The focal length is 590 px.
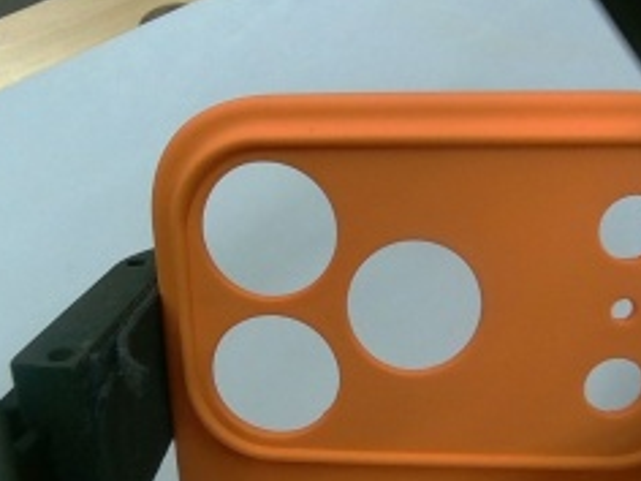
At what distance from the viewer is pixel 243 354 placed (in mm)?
228

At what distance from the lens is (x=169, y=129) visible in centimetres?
31.0

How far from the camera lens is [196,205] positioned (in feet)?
0.263

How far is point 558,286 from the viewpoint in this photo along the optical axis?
76mm

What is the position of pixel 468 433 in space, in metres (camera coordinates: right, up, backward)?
(0.021, -0.027, -0.080)

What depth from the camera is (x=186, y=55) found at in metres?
0.349

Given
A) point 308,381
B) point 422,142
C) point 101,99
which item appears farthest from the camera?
point 101,99

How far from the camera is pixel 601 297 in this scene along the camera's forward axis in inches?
2.96

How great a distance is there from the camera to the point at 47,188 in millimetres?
286

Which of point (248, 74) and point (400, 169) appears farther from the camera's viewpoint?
point (248, 74)

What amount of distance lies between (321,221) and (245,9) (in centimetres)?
18.1

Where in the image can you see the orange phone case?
(454, 351)

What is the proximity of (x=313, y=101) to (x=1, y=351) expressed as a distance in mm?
206

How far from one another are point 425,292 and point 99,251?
5.56 inches

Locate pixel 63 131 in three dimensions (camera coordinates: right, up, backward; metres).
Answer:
(-0.130, 0.055, -0.310)

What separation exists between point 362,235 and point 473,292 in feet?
0.577

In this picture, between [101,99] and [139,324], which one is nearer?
[139,324]

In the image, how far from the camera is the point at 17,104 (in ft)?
1.066
